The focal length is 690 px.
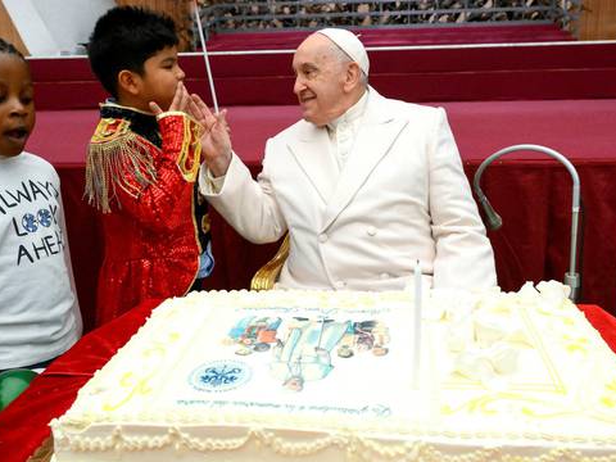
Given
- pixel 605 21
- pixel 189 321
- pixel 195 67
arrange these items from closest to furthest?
pixel 189 321
pixel 195 67
pixel 605 21

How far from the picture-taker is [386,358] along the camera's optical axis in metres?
1.07

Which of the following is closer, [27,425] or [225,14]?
[27,425]

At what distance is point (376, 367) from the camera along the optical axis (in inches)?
41.2

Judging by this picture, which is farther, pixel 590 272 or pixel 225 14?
pixel 225 14

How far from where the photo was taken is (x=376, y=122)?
6.21 ft

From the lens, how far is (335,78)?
1.84 m

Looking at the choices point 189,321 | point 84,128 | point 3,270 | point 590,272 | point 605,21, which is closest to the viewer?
point 189,321

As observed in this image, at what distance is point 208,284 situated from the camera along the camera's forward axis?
2499 mm

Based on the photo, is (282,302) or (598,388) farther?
(282,302)

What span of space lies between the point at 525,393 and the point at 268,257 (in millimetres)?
1561

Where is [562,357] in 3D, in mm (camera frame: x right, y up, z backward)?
(404, -200, -1087)

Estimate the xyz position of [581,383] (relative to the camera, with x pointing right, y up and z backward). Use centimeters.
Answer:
(40, -22, -100)

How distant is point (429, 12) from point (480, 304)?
5031 millimetres

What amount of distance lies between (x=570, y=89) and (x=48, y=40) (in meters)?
3.79

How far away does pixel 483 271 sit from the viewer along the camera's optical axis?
1.78 m

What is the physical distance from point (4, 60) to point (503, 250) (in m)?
1.64

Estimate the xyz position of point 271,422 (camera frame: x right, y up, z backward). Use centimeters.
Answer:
(-5, -26, -93)

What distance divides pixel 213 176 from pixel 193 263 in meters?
0.24

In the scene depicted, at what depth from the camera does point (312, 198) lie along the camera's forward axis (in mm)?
1856

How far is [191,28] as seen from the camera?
6319 mm

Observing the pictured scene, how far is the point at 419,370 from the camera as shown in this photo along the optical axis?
3.32ft

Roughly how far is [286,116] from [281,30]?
134 inches
